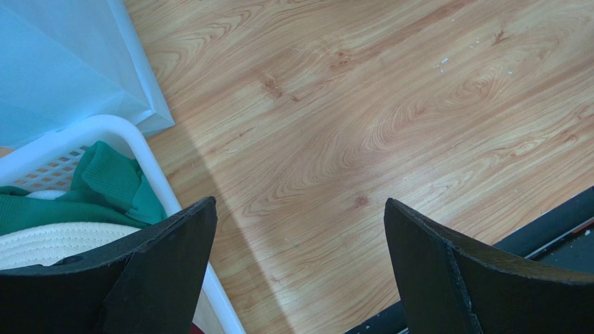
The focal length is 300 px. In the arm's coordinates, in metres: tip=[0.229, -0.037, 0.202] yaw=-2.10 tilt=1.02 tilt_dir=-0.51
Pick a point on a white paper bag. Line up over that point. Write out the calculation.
White paper bag: pixel (62, 62)
Going straight down, the gripper lands at: (306, 211)
Offset right in the image ≈ -0.155 m
Offset up in the image ≈ 0.092 m
Image right, in the arm's axes = (cos(yaw), sin(yaw)) = (cos(-2.10), sin(-2.10)) = (-0.505, -0.863)
Image up, in the arm's axes = (-sin(yaw), cos(yaw)) = (0.863, -0.505)
Move = offset right · image right + offset up · image up = -0.155 · (-0.505, -0.863) + 0.092 · (0.863, -0.505) = (0.158, 0.087) m
New position = tip + move = (0.229, -0.037) + (0.158, 0.087) = (0.387, 0.050) m
Length of the move = √(0.158² + 0.087²) = 0.180 m
Lined up already (within 0.02 m)? 0.180 ≥ 0.02, so no
